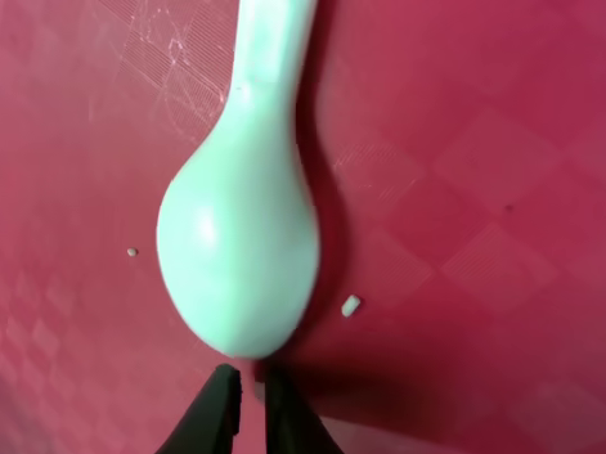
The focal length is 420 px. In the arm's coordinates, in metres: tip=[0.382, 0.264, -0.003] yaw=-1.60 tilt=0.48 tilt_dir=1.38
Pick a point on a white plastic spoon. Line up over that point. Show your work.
White plastic spoon: pixel (243, 246)
Spot straight below the gripper: (256, 375)
Error right in the image ≈ 0.004 m
Error up in the image ≈ 0.038 m
Image right, in the arm's axes = (cos(yaw), sin(yaw)) = (cos(-1.60), sin(-1.60)) = (-0.029, -1.000)
Image up, in the arm's axes = (-sin(yaw), cos(yaw)) = (1.000, -0.029)
Move = error right × image right + error up × image up = 0.004 × (-0.029, -1.000) + 0.038 × (1.000, -0.029) = (0.038, -0.005) m
Goal = tip + move = (0.382, 0.264) + (0.038, -0.005) = (0.420, 0.259) m
Distance to move = √(0.038² + (-0.005)²) = 0.038 m
Lined up to begin with (within 0.02 m)? 0.038 ≥ 0.02, so no
